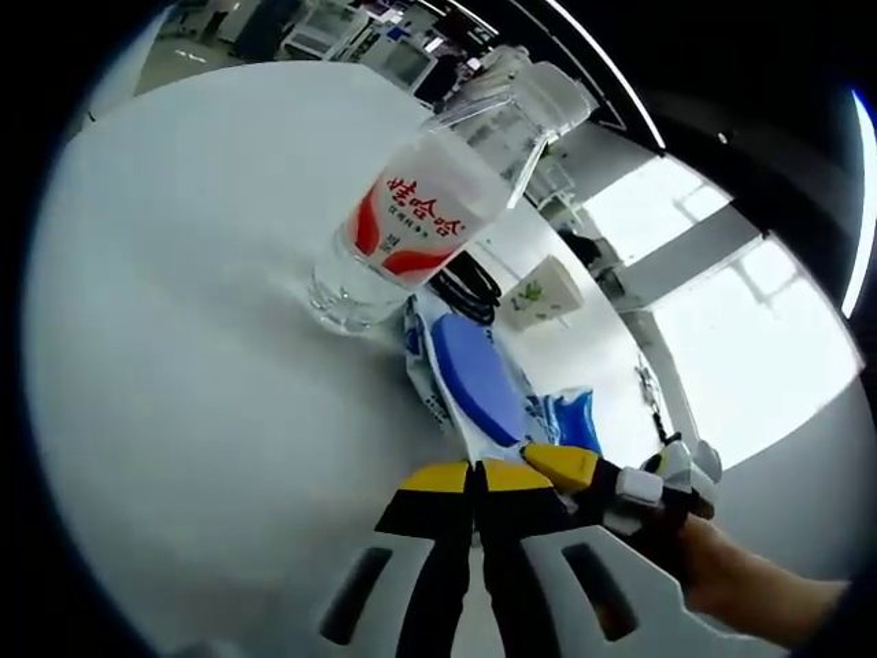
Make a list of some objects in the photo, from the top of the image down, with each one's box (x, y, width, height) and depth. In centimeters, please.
clear plastic water bottle: [310, 63, 282, 270]; 9.3 cm
black cable coil: [429, 252, 73, 73]; 28.4 cm
white paper cup: [500, 255, 84, 75]; 31.0 cm
blue oval object: [432, 314, 94, 133]; 16.8 cm

